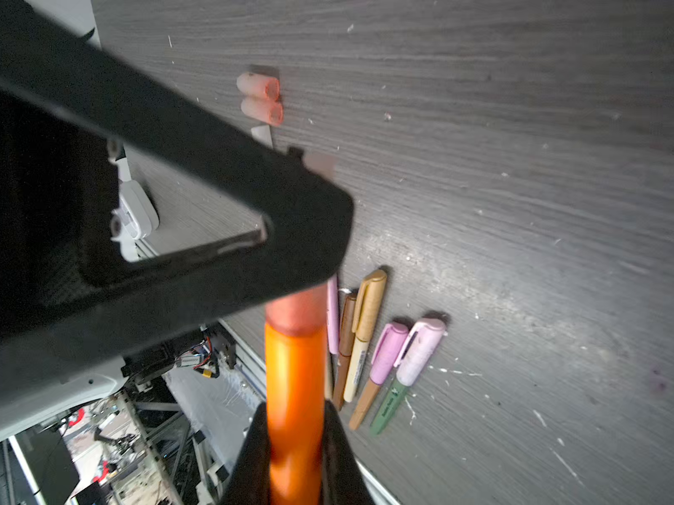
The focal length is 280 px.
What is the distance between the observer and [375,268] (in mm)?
215

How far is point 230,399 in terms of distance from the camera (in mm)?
503

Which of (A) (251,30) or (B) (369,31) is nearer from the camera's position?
(B) (369,31)

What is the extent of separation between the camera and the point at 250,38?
21.7cm

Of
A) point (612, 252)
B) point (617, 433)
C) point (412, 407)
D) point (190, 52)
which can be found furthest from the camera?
point (190, 52)

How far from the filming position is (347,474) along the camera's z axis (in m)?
0.062

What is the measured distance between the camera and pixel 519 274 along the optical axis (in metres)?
0.161

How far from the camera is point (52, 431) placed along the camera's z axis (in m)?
0.704

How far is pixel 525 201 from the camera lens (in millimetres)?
150

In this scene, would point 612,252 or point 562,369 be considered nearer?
point 612,252

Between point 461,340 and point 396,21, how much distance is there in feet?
0.578

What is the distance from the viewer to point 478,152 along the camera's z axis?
6.07 inches

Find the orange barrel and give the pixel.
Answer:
[292,375]

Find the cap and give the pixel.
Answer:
[296, 312]

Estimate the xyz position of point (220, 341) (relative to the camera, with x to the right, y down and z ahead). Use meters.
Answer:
(-0.187, 0.133, 0.427)

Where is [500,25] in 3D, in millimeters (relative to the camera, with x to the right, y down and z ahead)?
(69, -91, 135)

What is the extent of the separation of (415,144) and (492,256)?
0.072m

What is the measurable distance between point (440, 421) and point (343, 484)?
19.2cm

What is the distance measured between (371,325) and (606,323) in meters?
0.122
